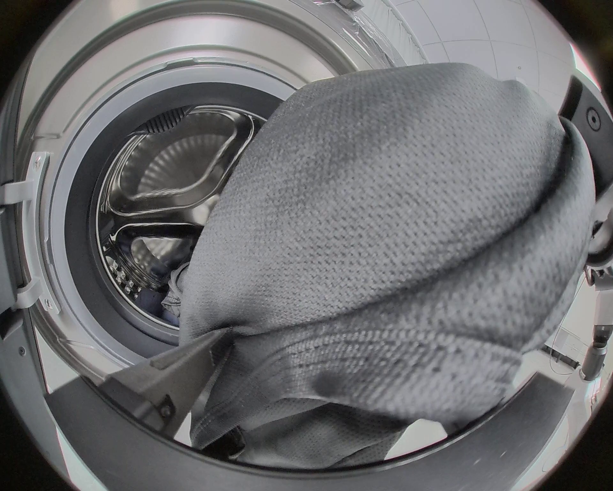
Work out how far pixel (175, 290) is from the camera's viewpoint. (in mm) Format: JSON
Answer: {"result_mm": 223}
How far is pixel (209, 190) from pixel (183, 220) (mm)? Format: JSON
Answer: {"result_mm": 93}
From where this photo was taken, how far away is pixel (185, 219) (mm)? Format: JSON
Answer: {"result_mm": 324}
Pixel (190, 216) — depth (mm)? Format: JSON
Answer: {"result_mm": 327}
